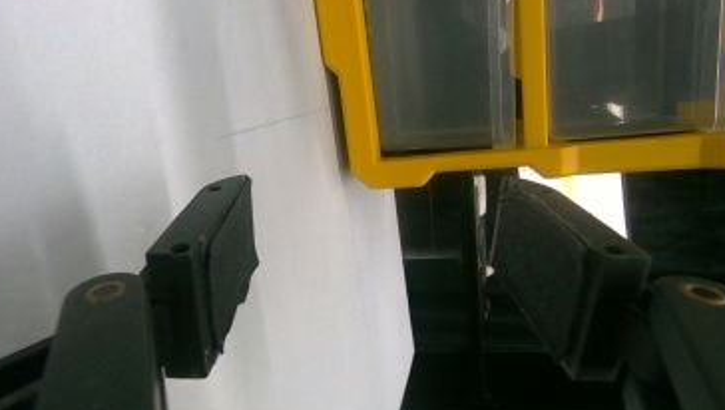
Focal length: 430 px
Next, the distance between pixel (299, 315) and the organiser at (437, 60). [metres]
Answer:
0.158 metres.
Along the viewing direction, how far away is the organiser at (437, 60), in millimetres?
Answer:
246 millimetres.
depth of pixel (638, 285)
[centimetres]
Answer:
7.2 centimetres.
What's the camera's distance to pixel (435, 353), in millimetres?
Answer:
1340 millimetres.
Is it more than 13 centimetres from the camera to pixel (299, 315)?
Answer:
Yes.
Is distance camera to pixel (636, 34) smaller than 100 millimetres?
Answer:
No.
